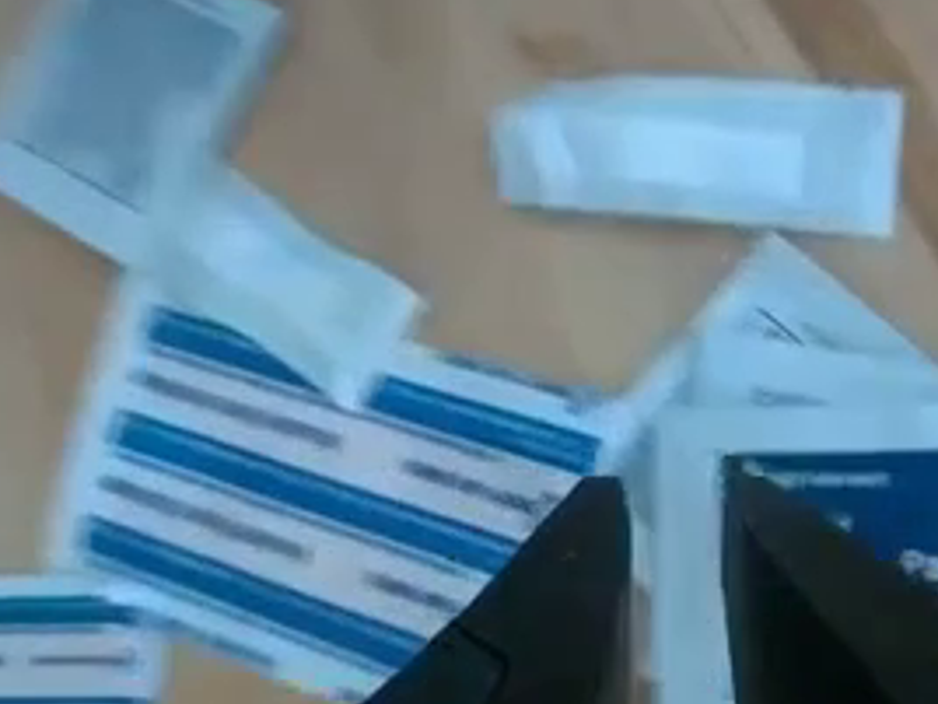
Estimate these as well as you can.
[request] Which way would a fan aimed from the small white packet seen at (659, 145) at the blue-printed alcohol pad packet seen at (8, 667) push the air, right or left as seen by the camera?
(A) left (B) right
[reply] (A) left
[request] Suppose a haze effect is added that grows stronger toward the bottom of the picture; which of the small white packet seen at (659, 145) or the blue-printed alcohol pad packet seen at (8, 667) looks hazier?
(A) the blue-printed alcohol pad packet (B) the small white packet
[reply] (A) the blue-printed alcohol pad packet
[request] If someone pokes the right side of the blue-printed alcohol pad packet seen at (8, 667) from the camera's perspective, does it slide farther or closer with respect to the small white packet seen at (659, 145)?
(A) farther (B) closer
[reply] (A) farther
